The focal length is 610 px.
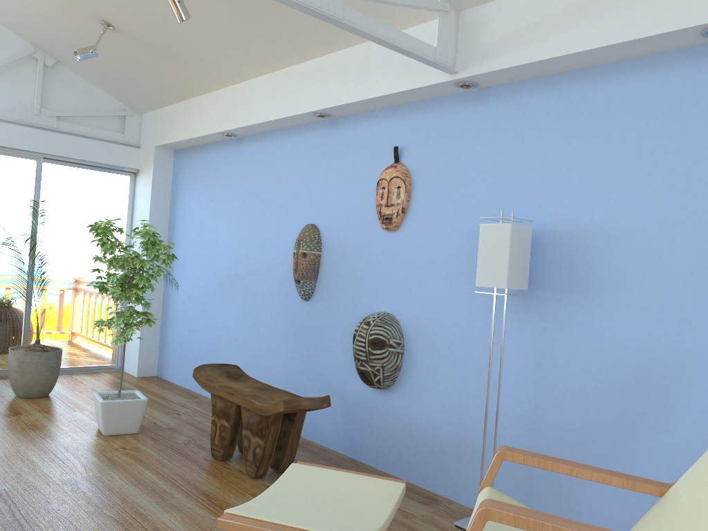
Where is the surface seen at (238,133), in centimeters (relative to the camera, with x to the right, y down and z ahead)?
(-93, -106, 494)

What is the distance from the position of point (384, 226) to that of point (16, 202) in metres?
3.59

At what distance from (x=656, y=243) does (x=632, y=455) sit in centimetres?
90

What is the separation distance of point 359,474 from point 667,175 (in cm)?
174

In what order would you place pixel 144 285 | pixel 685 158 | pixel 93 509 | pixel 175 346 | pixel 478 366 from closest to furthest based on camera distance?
pixel 685 158 → pixel 93 509 → pixel 478 366 → pixel 144 285 → pixel 175 346

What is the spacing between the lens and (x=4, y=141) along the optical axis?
207 inches

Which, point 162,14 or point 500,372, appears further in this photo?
point 162,14

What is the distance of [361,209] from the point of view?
392 centimetres

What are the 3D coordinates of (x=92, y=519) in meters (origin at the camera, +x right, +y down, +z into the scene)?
(-1.15, 1.12, 2.70)

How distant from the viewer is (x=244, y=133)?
193 inches

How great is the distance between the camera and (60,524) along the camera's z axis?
2629mm

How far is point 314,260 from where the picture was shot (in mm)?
4179

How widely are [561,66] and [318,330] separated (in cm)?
225

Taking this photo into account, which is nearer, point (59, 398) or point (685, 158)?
point (685, 158)

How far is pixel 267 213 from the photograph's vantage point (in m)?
4.71

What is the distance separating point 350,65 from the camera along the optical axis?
378cm

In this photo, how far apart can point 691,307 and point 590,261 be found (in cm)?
46

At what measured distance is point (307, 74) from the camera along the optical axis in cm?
410

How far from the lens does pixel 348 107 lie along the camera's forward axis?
12.7 feet

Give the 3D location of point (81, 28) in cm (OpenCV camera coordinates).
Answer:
(-213, -186, 480)

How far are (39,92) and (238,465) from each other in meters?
3.92

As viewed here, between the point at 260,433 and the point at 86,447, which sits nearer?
the point at 260,433

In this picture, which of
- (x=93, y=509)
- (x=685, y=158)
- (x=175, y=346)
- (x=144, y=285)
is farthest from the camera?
(x=175, y=346)
